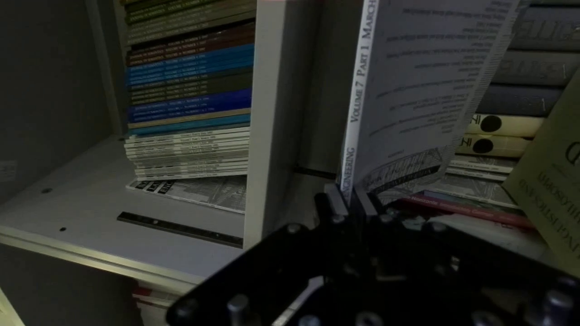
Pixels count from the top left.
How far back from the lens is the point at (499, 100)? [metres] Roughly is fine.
I'd estimate 0.38 m.
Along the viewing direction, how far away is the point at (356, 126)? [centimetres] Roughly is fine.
14 cm from the camera.
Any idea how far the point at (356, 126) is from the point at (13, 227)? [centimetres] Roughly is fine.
53 cm or so.
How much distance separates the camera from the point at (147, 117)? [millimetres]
It's 466 mm away.
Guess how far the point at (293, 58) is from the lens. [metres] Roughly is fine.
About 0.34 m.
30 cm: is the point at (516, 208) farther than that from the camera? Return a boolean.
True
